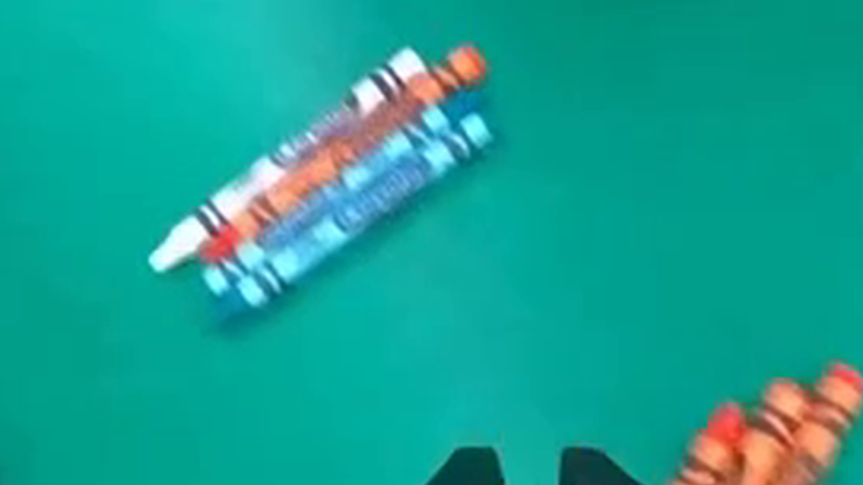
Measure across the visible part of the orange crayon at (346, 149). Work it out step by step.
True size ~ 9.2 cm
Edge pixels: (200, 253), (480, 56)
Size in pixels = sqrt((480 - 200)**2 + (253 - 56)**2) = 342 px
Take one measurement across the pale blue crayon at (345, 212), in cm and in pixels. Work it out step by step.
True size ~ 8.6 cm
Edge pixels: (217, 306), (481, 114)
Size in pixels = sqrt((481 - 217)**2 + (306 - 114)**2) = 326 px
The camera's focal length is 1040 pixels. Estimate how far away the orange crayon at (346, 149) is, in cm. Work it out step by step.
Depth = focal length * true size / size in pixels = 1040 * 9.2 / 342 = 28.0 cm
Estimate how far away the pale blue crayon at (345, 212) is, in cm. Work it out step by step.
Depth = focal length * true size / size in pixels = 1040 * 8.6 / 326 = 27.4 cm
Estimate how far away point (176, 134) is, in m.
0.30
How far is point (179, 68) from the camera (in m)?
0.31
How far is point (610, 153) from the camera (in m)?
0.26
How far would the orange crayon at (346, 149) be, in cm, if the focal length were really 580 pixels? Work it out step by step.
Depth = focal length * true size / size in pixels = 580 * 9.2 / 342 = 15.6 cm
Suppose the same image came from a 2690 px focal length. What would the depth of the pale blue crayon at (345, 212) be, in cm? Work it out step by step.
Depth = focal length * true size / size in pixels = 2690 * 8.6 / 326 = 71.0 cm
